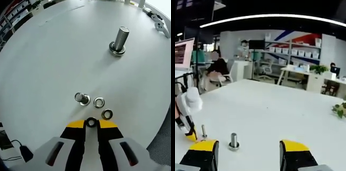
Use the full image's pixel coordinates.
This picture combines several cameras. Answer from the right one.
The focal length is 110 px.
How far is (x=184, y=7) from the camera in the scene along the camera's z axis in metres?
0.503

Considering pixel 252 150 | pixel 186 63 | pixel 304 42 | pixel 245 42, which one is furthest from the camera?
pixel 245 42

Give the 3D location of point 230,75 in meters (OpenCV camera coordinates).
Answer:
(-0.702, -0.245, 2.531)

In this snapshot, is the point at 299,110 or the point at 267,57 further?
the point at 267,57

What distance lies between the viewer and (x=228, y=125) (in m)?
0.452

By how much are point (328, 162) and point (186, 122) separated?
501mm

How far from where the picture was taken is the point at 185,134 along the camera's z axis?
0.902ft

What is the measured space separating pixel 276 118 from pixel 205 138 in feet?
1.153

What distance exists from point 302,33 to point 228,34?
3924mm

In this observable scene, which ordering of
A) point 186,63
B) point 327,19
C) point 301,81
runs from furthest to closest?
point 301,81, point 327,19, point 186,63

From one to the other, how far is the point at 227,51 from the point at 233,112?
602.8cm

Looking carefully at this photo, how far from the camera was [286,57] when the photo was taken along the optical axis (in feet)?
16.698

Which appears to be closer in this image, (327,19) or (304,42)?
(327,19)

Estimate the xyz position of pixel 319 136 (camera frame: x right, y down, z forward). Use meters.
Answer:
(0.275, 0.222, 0.418)

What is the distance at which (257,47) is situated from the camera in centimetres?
397.6

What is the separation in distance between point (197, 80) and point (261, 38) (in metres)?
4.217

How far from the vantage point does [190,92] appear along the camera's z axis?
0.842 ft

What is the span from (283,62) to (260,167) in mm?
5202

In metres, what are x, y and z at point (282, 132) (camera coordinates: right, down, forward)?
(0.099, 0.197, 0.447)

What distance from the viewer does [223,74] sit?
243.7 cm

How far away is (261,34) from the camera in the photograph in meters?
5.355

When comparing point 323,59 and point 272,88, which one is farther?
point 323,59

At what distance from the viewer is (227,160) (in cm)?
27.3
